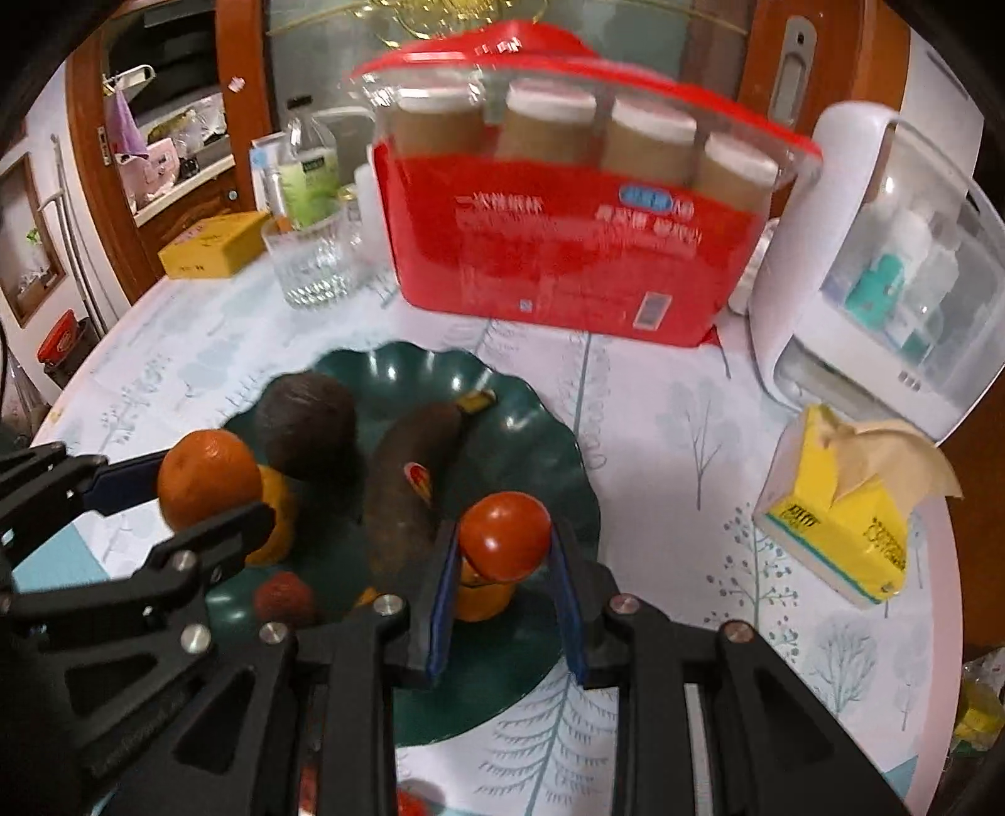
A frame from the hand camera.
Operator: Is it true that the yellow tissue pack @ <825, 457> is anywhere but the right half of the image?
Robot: no
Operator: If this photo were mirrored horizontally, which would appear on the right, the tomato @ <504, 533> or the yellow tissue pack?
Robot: the tomato
